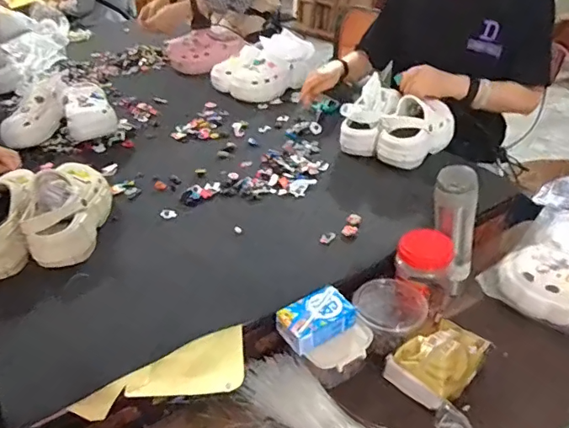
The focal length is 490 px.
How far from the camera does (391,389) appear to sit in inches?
29.35

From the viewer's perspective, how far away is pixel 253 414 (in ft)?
2.318

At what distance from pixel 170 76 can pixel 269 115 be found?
0.492 metres

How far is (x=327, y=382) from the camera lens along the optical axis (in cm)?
74.3

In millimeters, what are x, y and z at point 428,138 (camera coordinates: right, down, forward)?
(303, -159, 1062)

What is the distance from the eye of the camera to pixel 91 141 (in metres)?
1.197

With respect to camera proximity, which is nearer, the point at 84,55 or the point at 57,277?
the point at 57,277

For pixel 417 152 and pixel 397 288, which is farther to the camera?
pixel 417 152

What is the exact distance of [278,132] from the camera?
1.242 metres

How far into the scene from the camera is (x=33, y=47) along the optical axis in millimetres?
1704

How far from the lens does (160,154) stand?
116.8 cm

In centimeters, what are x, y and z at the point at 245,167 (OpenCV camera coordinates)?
(-8.7, -10.4, 110.0)

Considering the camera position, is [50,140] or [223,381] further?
[50,140]

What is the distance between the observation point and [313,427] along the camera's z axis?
0.691 meters

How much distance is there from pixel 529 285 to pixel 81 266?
0.763 m

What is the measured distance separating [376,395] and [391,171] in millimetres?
495

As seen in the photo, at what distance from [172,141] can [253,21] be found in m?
0.682

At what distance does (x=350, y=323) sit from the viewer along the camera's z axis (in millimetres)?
752

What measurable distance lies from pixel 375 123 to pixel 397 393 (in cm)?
57.6

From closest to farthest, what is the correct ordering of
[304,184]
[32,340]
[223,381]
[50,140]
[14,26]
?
[223,381], [32,340], [304,184], [50,140], [14,26]

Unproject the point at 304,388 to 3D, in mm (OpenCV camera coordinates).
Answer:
(29, 261, 730)

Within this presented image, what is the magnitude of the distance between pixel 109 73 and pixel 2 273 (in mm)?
1070

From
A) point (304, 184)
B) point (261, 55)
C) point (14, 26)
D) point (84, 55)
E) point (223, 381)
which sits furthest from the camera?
point (84, 55)
